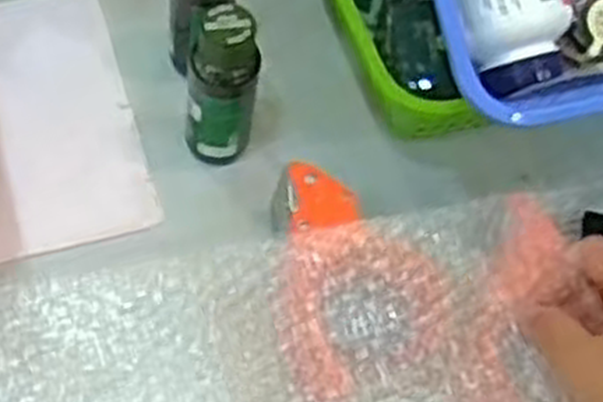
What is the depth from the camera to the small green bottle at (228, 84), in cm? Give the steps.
Edge pixels: (234, 3), (209, 164)
Real size across the view ≈ 10.1 cm
Size in pixels = sqrt((234 - 209)^2 + (164 - 3)^2) = 163 px
Focal length ≈ 1000 px
Depth = focal length * real size / size in pixels = 1000 * 10.1 / 163 = 62.0 cm
